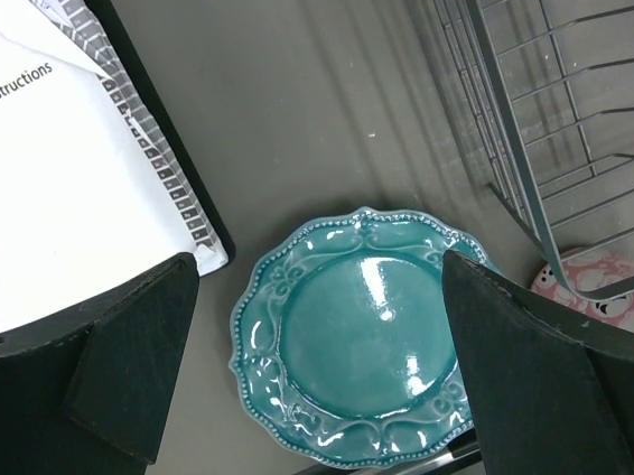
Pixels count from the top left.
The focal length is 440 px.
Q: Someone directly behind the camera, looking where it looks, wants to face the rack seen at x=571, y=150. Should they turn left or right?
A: right
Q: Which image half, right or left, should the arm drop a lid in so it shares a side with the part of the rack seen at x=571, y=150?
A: right
